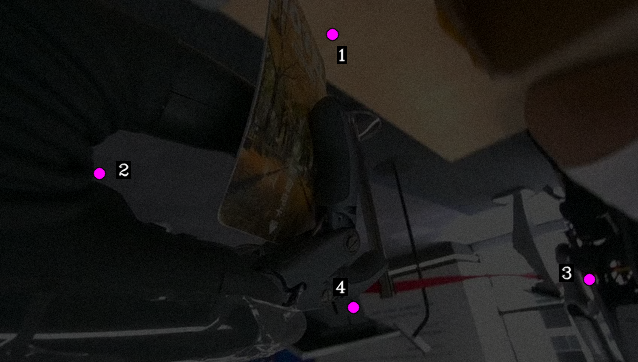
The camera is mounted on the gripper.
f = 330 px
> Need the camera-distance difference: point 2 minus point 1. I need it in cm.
around 158.1 cm
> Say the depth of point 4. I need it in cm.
around 118.7 cm
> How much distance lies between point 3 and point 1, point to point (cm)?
around 204.4 cm
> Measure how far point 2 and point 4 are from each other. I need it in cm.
around 163.0 cm
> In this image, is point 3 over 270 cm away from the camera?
no
